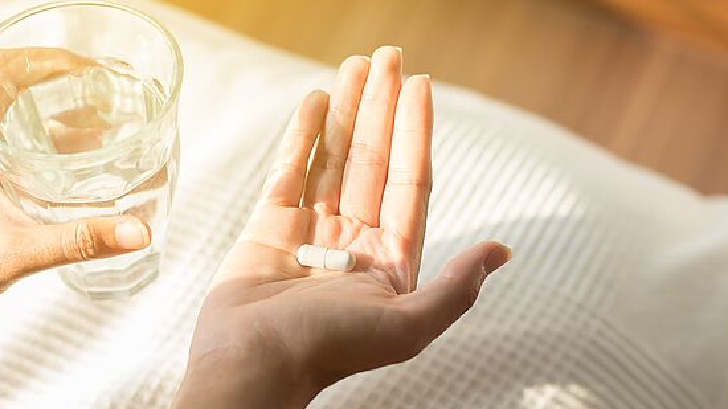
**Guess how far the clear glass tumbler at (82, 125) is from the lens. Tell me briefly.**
About 646 mm.

